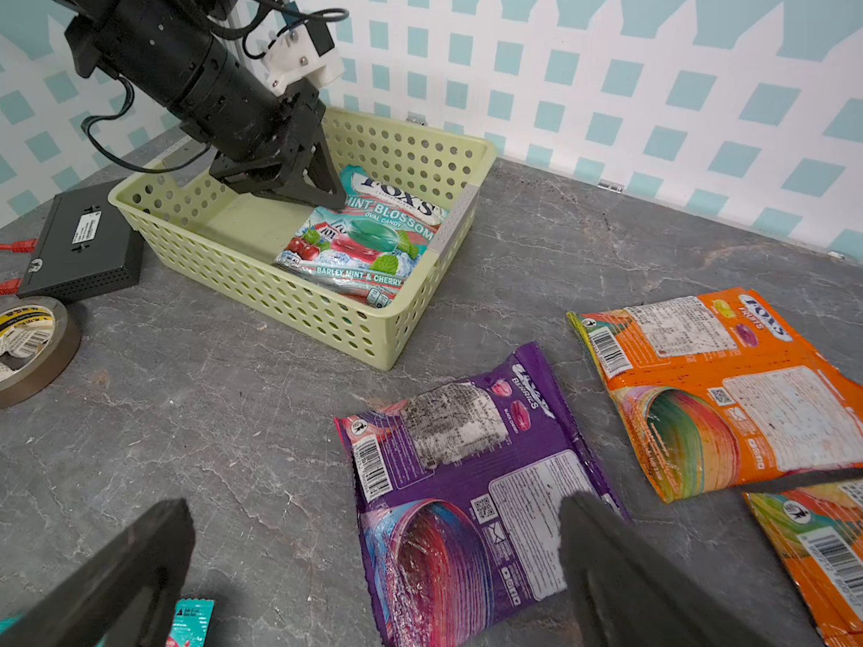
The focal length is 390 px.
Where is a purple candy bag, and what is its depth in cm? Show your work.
Pixel: (470, 458)
Opposite edges: (362, 551), (582, 437)
Size in pixels = √((582 − 362)² + (551 − 437)²) = 248 px
Real size ≈ 15.5 cm
Depth = focal length × real size ÷ size in pixels = 390 × 15.5 ÷ 248 = 24.4 cm
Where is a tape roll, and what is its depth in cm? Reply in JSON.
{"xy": [32, 370], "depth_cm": 32.3}
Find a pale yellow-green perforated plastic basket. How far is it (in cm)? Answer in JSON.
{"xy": [200, 209], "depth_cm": 43.2}
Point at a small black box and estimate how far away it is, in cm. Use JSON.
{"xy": [91, 248], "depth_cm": 40.5}
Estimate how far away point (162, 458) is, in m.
0.290
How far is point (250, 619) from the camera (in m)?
0.228
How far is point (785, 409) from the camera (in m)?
0.259
